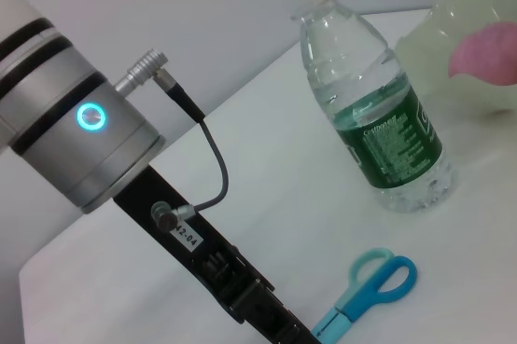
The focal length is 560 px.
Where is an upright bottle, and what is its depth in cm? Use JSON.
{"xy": [374, 121], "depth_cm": 36.5}
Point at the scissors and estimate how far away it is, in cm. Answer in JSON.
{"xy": [360, 301], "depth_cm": 35.5}
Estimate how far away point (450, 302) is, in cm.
32.5
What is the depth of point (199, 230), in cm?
29.3
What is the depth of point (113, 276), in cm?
60.0
